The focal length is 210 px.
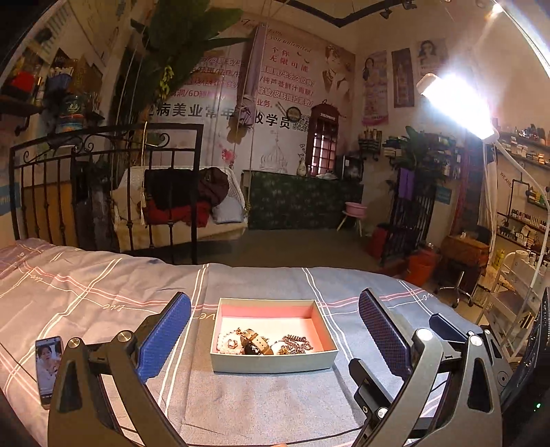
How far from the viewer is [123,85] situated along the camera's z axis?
1338 millimetres

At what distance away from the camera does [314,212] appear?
2993 millimetres

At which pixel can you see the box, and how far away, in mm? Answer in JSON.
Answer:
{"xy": [273, 359], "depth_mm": 274}

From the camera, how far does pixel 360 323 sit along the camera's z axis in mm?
420

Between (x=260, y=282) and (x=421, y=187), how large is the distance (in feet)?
8.297

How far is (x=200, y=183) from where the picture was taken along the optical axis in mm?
1728

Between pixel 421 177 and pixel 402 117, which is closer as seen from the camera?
pixel 421 177

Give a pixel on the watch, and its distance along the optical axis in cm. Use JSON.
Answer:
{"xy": [256, 344], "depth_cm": 28.8}

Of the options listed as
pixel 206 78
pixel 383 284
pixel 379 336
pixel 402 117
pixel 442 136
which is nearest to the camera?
pixel 379 336

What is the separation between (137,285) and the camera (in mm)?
464

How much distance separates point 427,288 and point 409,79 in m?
3.000

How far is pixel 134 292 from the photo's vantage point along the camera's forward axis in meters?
0.435

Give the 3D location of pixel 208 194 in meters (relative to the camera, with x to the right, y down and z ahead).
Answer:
(-0.565, -0.316, 1.731)

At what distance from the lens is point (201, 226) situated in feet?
5.001

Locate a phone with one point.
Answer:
(48, 368)

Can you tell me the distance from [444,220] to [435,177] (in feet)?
1.831

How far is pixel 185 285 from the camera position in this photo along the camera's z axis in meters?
0.508

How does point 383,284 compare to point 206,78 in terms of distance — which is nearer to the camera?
point 383,284

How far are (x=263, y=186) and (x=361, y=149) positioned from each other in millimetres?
1898

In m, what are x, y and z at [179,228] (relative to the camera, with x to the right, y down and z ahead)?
(-0.699, -0.021, 1.435)

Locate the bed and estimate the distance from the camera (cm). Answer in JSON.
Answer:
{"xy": [258, 406], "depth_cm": 21.9}
